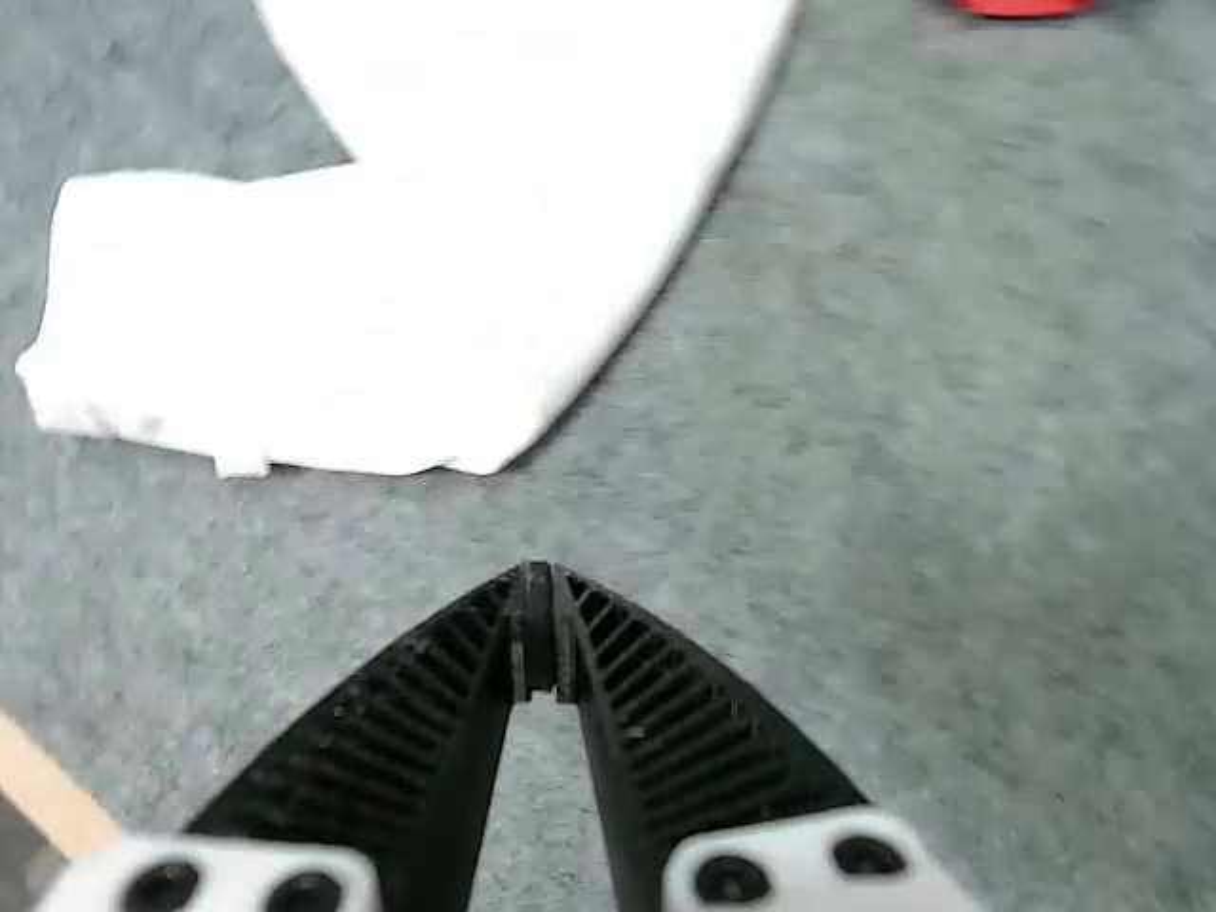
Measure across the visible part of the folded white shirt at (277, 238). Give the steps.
True span ≈ 18.5 cm
Edge pixels: (50, 238), (688, 238)
Apparent span = 688 - 50 = 638 px
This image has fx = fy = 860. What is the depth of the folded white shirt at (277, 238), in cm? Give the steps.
Depth = focal length * true span / apparent span = 860 * 18.5 / 638 = 24.9 cm
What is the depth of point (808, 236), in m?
0.226
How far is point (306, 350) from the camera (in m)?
0.241
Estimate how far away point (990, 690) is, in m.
0.216
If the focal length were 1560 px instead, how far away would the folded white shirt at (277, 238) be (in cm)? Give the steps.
Depth = focal length * true span / apparent span = 1560 * 18.5 / 638 = 45.2 cm
